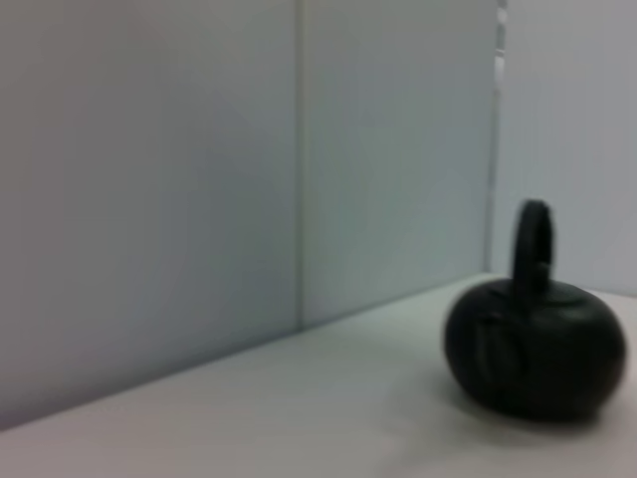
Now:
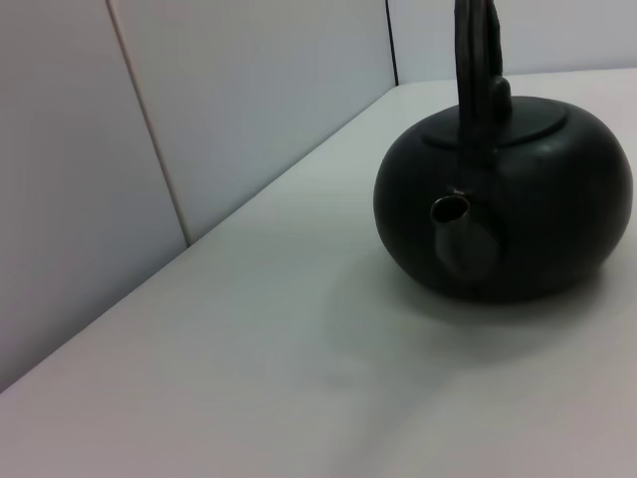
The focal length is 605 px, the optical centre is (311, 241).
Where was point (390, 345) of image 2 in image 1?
[434, 421]
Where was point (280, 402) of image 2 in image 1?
[349, 430]
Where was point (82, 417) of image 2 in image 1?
[214, 405]
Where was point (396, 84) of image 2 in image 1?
[483, 271]
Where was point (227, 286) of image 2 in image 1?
[324, 361]
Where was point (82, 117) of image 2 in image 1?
[266, 221]
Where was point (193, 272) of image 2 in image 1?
[300, 348]
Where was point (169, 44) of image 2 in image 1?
[331, 192]
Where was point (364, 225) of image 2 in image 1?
[434, 352]
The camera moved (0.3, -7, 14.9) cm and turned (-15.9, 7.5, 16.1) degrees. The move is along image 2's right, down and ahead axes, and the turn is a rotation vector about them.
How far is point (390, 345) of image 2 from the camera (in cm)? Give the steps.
In image 1: (434, 421)
Lens distortion: small
With the camera's turn undone = (434, 421) rotated by (15.9, -7.5, -16.1) degrees = (371, 220)
Shift in y = 220 − 345 = -125 px
Pixels from centre = 220 − 241 = -21 px
Depth = (focal length × move down − pixels from centre × move ahead) ÷ shift = (605 × (-7) − (-21) × 14.9) ÷ (-125) = (-4235 − (-312.9)) ÷ (-125) = -3922.1 ÷ (-125) = 31.4 cm
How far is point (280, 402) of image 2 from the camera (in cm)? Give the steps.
In image 1: (349, 430)
Lens distortion: small
With the camera's turn undone = (349, 430) rotated by (15.9, -7.5, -16.1) degrees = (296, 252)
Shift in y = 252 − 402 = -150 px
Pixels from centre = 252 − 241 = 11 px
Depth = (focal length × move down − pixels from centre × move ahead) ÷ shift = (605 × (-7) − 11 × 14.9) ÷ (-150) = (-4235 − 163.9) ÷ (-150) = -4398.9 ÷ (-150) = 29.3 cm
